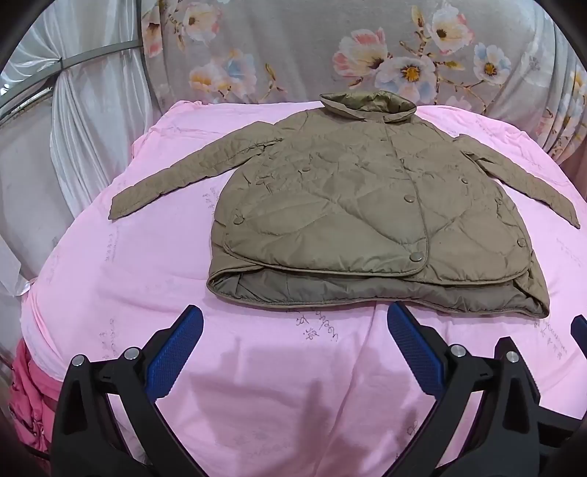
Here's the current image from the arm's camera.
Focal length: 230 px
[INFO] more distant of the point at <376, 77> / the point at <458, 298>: point at <376, 77>
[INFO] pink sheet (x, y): <256, 367>
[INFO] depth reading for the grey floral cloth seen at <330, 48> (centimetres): 51.2
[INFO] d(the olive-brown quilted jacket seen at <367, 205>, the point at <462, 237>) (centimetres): 12.0
